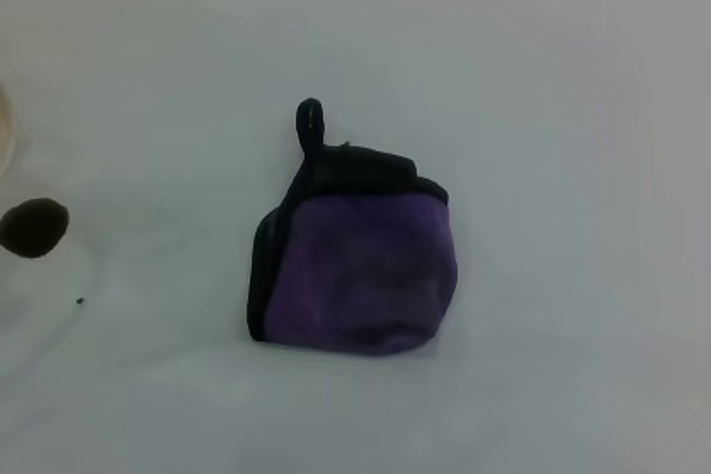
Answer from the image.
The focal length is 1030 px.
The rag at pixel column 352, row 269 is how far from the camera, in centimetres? around 56.1 centimetres
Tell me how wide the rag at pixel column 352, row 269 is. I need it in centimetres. around 11.4 centimetres
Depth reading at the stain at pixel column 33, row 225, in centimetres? around 61.9 centimetres
